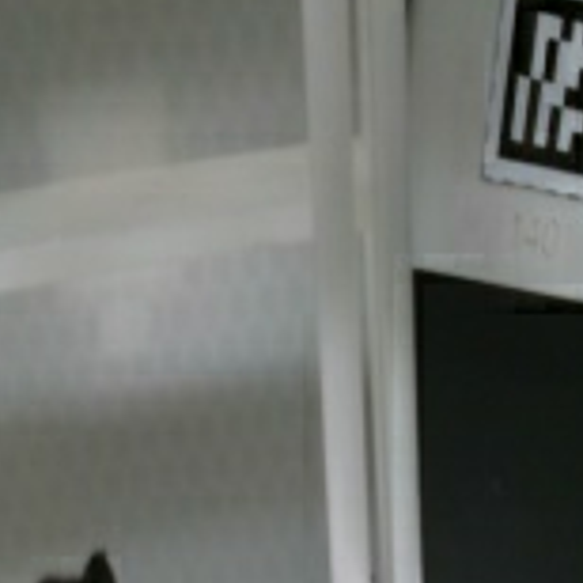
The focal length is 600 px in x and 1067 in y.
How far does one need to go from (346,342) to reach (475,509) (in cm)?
7.3

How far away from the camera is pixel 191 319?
0.14 meters

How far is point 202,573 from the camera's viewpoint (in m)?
0.15

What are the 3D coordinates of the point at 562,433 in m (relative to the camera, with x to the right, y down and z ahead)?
(0.067, 0.020, 0.144)

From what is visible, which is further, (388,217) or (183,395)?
(183,395)

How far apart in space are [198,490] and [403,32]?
0.09m

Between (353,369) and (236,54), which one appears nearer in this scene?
(353,369)

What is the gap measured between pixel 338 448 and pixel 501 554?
3.01 inches

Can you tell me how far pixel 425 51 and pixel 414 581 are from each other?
0.228ft

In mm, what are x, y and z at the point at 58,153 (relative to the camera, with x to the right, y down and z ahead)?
(-52, -17, 139)

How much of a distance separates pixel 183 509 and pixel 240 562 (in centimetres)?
1.6

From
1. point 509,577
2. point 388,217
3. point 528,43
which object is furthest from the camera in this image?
point 509,577

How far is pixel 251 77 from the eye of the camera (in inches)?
5.31

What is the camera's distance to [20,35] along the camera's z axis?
0.446 feet

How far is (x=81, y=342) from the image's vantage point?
0.14 meters

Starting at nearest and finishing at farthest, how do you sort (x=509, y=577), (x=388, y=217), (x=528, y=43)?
(x=388, y=217) < (x=528, y=43) < (x=509, y=577)

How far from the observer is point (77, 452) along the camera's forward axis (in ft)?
0.49

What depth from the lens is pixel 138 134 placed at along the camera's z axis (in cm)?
13.8

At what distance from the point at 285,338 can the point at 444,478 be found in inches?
1.76

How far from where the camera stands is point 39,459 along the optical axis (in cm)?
15.0

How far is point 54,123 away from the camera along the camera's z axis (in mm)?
138

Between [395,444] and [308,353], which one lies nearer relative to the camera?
[395,444]

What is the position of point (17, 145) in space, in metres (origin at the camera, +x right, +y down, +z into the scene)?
(-0.061, -0.018, 0.139)
